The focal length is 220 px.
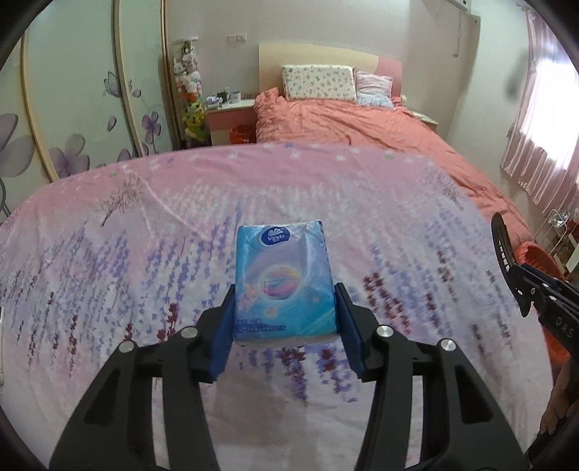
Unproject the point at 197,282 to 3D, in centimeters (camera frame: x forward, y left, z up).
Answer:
(19.4, 8.6, -4.4)

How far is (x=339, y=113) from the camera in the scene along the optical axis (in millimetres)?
1455

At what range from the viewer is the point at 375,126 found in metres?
1.339

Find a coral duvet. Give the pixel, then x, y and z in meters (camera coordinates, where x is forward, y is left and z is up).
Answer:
(362, 123), at (1.351, -0.514, 0.792)

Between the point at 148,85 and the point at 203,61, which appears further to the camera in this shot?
the point at 203,61

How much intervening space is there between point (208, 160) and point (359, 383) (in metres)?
0.382

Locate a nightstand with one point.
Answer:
(231,116)

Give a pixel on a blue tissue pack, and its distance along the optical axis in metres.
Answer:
(282, 279), 0.112 metres

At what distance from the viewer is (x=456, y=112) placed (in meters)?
2.028

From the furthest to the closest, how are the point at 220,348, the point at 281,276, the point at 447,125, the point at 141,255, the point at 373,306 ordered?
1. the point at 447,125
2. the point at 141,255
3. the point at 373,306
4. the point at 281,276
5. the point at 220,348

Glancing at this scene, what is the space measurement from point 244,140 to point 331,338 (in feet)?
5.689

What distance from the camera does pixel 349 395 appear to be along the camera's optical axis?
5.12 inches

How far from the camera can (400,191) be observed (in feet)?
1.020

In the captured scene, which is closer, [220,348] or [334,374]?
[220,348]

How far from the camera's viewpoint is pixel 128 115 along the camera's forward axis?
1025 millimetres

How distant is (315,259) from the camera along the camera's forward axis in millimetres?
119

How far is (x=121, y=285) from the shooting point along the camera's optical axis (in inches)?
7.13

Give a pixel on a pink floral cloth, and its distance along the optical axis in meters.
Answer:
[144, 225], 0.243 meters

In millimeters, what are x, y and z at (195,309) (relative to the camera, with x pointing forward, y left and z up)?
(175, 81, -64)

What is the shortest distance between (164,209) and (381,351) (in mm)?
292

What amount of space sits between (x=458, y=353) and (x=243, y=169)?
34.1 cm
